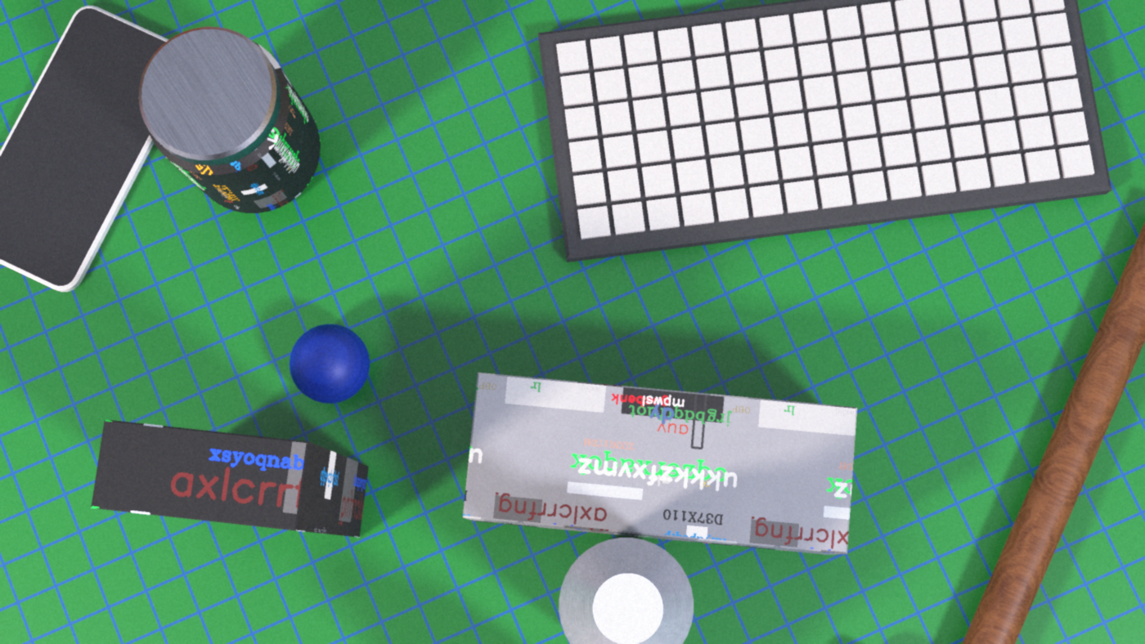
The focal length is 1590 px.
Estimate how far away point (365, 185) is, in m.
0.891
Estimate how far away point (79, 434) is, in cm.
87.3
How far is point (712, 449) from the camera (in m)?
0.791
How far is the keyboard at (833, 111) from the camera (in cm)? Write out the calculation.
True span ≈ 30.0 cm
Opposite edges: (552, 147), (1091, 79)
Apparent span = √((1091 − 552)² + (147 − 79)²) = 543 px
Depth = focal length × true span ÷ apparent span = 1590 × 30.0 ÷ 543 = 87.8 cm
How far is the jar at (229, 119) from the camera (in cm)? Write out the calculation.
True span ≈ 7.2 cm
Opposite edges: (179, 170), (281, 69)
Apparent span = √((281 − 179)² + (170 − 69)²) = 144 px
Depth = focal length × true span ÷ apparent span = 1590 × 7.2 ÷ 144 = 79.5 cm
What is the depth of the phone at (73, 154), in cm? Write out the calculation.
True span ≈ 15.3 cm
Opposite edges: (13, 269), (140, 27)
Apparent span = √((140 − 13)² + (269 − 27)²) = 273 px
Depth = focal length × true span ÷ apparent span = 1590 × 15.3 ÷ 273 = 89.1 cm
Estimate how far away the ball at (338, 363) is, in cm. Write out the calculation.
True span ≈ 4.2 cm
Opposite edges: (289, 363), (369, 363)
Apparent span = 369 − 289 = 80 px
Depth = focal length × true span ÷ apparent span = 1590 × 4.2 ÷ 80 = 83.5 cm
